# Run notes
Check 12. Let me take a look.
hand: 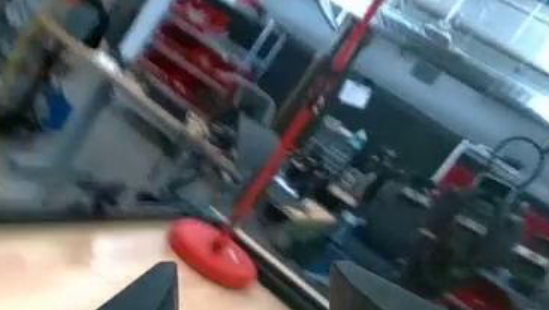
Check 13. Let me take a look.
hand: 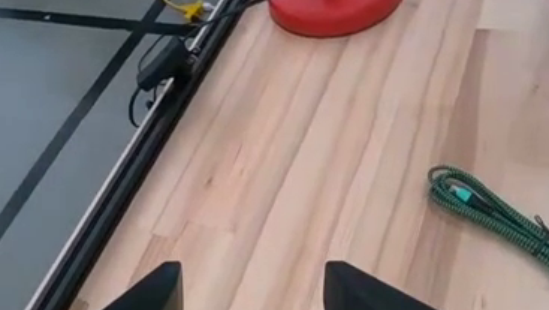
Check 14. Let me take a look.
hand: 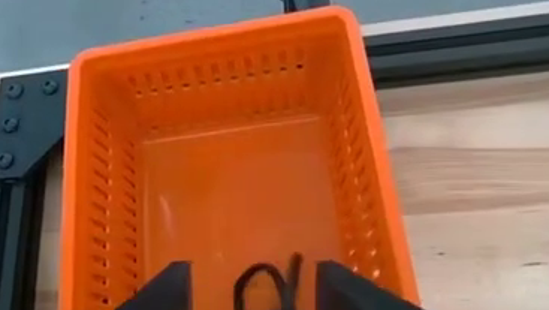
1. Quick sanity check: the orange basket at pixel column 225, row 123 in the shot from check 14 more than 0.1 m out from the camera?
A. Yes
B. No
A.
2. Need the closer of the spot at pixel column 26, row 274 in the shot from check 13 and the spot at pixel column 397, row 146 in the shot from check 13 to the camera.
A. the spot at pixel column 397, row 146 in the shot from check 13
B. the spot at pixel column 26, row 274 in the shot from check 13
A.
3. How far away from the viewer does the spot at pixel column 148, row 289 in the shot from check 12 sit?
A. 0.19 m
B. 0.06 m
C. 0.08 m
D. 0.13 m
C.
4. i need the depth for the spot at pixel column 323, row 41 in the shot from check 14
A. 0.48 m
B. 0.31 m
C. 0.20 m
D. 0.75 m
C.
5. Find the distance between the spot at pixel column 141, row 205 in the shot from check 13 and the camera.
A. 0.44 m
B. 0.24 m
A.
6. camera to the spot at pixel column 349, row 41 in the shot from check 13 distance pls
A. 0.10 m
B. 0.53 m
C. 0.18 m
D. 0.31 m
B.
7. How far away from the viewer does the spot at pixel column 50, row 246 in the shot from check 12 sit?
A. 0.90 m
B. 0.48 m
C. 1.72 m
B.
